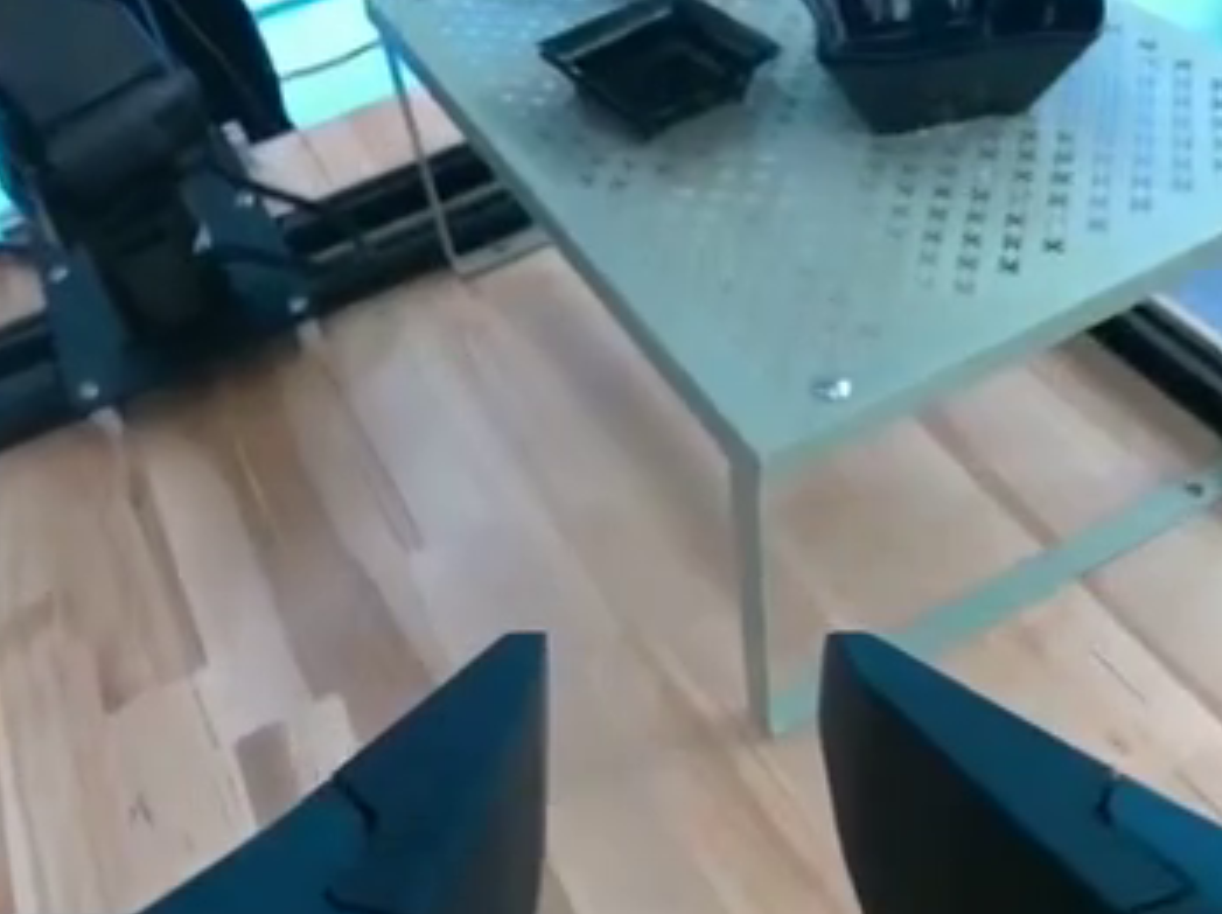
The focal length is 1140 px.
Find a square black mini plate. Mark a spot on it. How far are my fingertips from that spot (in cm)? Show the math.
Where the fingertips would meet: pixel (701, 672), depth: about 10.9 cm
Square black mini plate: pixel (660, 57), depth: about 40.0 cm
Ahead = object depth - fingertip depth = 40.0 - 10.9 = 29.1 cm
Right of the fingertips: about 1.4 cm
Down from the fingertips: about -16.7 cm
Straight-line distance = sqrt(ahead^2 + right^2 + down^2) = sqrt(29.1^2 + 1.4^2 + (-16.7)^2) = 33.6 cm
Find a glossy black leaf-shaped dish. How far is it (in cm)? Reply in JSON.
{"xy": [957, 5], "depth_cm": 37.9}
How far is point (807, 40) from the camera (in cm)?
41.6
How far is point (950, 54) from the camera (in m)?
0.342
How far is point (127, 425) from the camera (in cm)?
55.7
